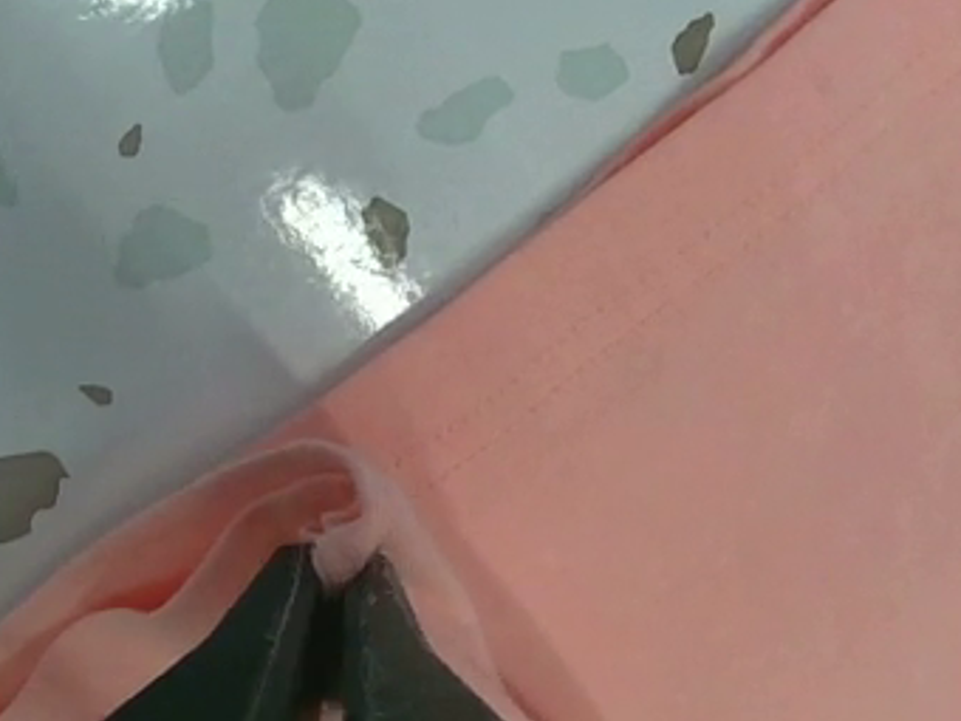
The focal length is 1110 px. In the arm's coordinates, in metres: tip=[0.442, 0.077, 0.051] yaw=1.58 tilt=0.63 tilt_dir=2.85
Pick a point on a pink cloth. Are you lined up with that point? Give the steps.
Pink cloth: pixel (857, 439)
Where the gripper would land if it went straight down: (299, 493)
Error right in the picture ≈ 0.107 m
Error up in the picture ≈ 0.001 m
Picture right, in the arm's axes = (cos(yaw), sin(yaw)) = (cos(1.58), sin(1.58)) = (-0.009, 1.000)
Picture up, in the arm's axes = (-sin(yaw), cos(yaw)) = (-1.000, -0.009)
Move = error right × picture right + error up × picture up = 0.107 × (-0.009, 1.000) + 0.001 × (-1.000, -0.009) = (-0.002, 0.107) m
Target = tip + move = (0.442, 0.077) + (-0.002, 0.107) = (0.440, 0.184) m
Length of the move = √((-0.002)² + 0.107²) = 0.107 m
Lined up (within 0.02 m)? 0.107 ≥ 0.02, so no
